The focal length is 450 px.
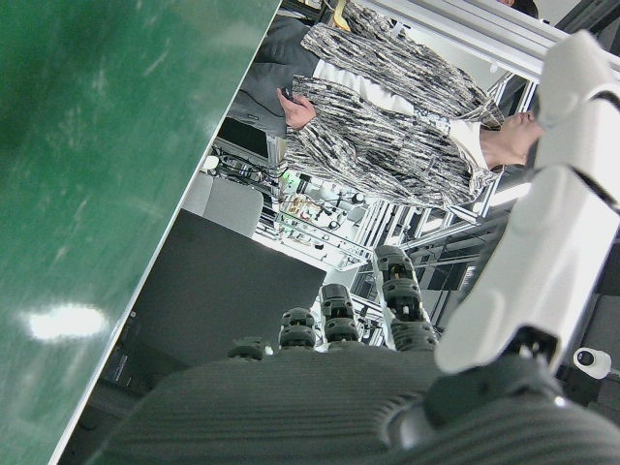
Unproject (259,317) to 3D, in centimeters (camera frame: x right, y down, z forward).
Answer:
(-7.6, 11.8, 65.3)

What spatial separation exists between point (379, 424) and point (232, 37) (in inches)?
8.89

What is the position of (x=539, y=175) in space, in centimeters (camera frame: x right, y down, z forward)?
(3.9, -1.0, 7.7)

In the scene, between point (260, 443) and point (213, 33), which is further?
point (213, 33)

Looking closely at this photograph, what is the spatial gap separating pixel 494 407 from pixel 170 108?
192 mm

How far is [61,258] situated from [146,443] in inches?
4.99

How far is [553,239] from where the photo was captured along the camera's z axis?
0.071m

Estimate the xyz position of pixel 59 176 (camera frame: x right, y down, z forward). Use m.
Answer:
(-0.087, -0.020, 0.154)

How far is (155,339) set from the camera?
65.9cm

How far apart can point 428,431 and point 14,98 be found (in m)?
0.130

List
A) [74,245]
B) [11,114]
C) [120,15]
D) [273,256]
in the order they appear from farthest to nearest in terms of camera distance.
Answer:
[273,256], [74,245], [120,15], [11,114]

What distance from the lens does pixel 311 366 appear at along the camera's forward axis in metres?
0.092

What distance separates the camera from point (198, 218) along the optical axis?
2.228 feet

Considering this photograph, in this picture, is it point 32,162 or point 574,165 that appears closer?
point 574,165

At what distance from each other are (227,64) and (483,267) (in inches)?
8.51

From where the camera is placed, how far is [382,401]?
81 mm

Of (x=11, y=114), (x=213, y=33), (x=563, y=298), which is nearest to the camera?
(x=563, y=298)

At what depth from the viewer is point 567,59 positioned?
85 mm

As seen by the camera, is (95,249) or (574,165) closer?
(574,165)

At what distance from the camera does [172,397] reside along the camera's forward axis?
0.277 feet

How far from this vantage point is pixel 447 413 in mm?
72

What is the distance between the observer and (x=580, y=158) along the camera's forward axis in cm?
7.4
